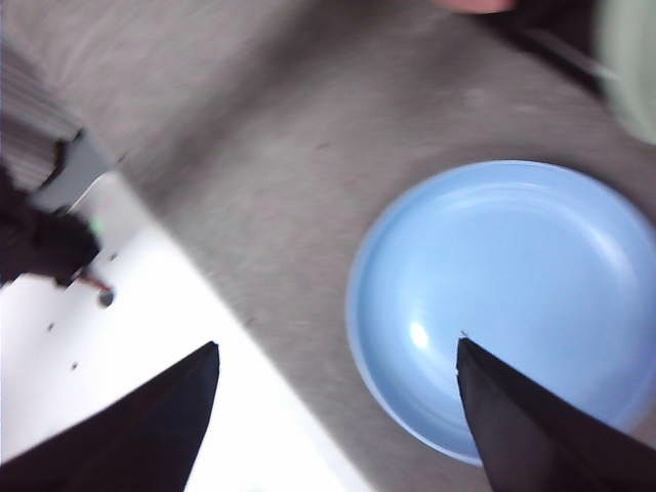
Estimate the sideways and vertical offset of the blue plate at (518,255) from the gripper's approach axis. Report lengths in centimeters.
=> right 12.5 centimeters / down 5.1 centimeters
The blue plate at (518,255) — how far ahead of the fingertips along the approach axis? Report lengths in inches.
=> 7.5 inches
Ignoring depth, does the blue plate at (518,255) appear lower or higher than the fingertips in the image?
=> higher
